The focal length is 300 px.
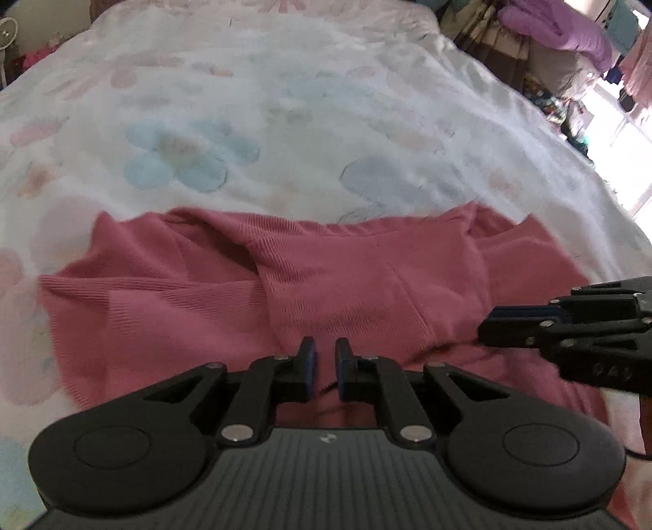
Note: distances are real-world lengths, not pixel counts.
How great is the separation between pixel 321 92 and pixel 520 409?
508 millimetres

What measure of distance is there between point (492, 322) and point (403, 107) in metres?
0.437

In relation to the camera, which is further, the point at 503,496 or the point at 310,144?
the point at 310,144

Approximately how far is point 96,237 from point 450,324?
24.6 centimetres

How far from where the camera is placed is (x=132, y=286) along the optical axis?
15.5cm

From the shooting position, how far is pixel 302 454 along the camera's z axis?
5.4 centimetres

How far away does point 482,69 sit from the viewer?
83.9cm

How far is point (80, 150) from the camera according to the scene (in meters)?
0.261

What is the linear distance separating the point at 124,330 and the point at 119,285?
35mm

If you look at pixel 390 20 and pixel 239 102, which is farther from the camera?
pixel 390 20

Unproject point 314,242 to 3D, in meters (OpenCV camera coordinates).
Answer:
(-0.008, -0.019, 0.203)

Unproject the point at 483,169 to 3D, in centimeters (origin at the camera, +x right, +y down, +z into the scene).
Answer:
(24.5, -15.8, 40.9)

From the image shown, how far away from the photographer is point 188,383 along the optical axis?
3.29 inches

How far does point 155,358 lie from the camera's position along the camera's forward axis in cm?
13.1

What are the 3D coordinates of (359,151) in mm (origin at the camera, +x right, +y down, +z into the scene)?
(41, -148, 354)

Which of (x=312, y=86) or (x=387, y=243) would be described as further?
(x=312, y=86)

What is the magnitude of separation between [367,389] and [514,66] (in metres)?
1.862

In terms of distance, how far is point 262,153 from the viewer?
0.322 meters

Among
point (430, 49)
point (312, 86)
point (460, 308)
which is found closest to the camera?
point (460, 308)

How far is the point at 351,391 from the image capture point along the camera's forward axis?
3.90 inches

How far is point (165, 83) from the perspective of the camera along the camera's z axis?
392 millimetres

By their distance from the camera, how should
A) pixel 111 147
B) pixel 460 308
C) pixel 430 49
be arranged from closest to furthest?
pixel 460 308
pixel 111 147
pixel 430 49

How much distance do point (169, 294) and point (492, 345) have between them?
206 millimetres
